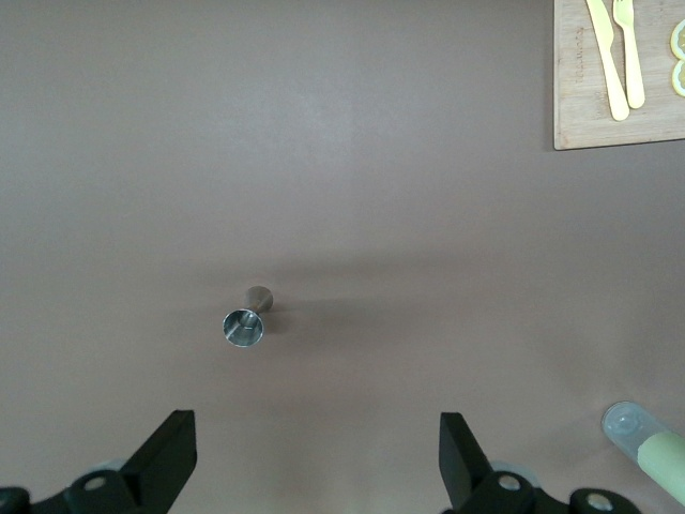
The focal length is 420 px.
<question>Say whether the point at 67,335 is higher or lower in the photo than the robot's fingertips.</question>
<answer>Higher</answer>
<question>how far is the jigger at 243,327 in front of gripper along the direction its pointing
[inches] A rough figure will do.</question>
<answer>13 in</answer>
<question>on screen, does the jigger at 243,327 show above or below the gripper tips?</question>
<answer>Above</answer>
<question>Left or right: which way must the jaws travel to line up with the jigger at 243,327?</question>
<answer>Left</answer>
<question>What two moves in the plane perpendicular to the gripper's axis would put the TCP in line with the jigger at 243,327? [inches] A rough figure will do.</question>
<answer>Left by 5 in, down by 2 in</answer>
